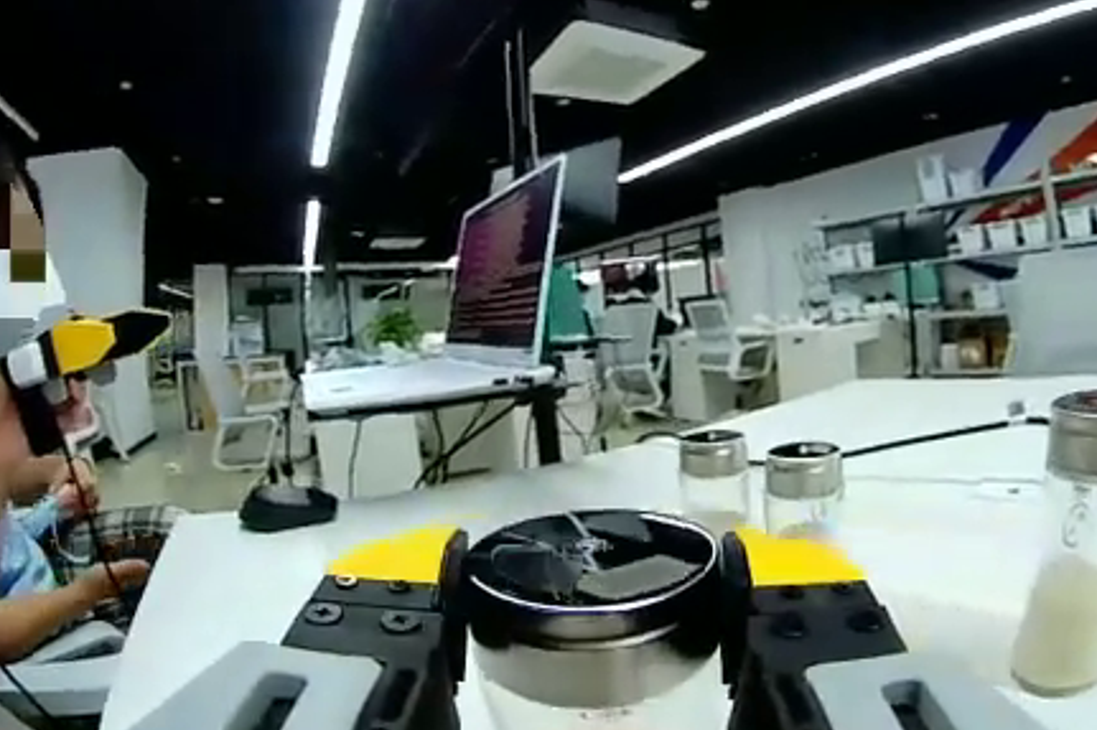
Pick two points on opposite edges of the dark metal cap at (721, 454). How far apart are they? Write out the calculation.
True size ≈ 4.3 cm
Opposite edges: (680, 454), (747, 454)
Apparent size = 747 - 680 = 67 px
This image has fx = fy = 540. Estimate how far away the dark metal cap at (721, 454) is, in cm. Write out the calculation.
Depth = focal length · true size / apparent size = 540 · 4.3 / 67 = 34.7 cm
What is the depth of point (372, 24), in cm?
284.6
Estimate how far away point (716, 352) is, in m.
3.826
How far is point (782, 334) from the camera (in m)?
3.397
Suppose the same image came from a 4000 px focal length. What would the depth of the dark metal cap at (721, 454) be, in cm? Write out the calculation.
Depth = focal length · true size / apparent size = 4000 · 4.3 / 67 = 256.7 cm
